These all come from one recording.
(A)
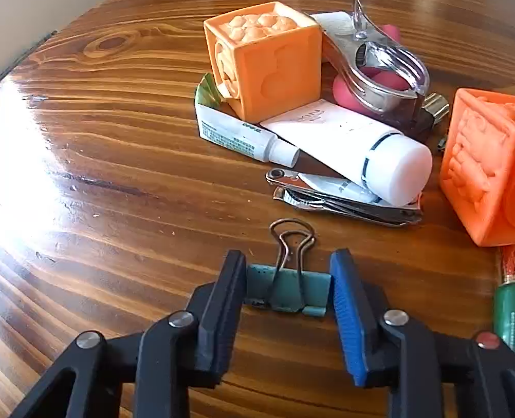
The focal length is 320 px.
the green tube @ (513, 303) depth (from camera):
9cm
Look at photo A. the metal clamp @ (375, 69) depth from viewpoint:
16cm
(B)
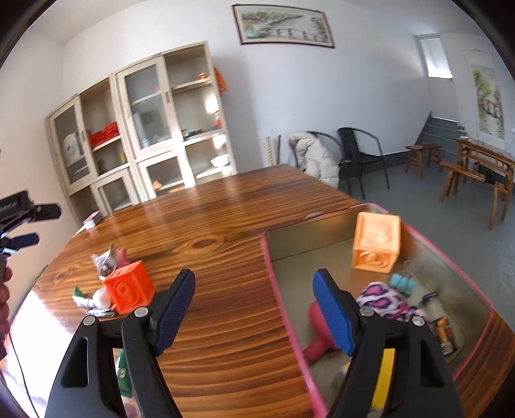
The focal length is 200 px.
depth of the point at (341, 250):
27cm
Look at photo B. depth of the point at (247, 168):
207cm
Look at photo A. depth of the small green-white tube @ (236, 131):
16cm
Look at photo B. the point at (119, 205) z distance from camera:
156cm
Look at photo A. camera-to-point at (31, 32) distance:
92cm
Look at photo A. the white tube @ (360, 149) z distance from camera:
12cm
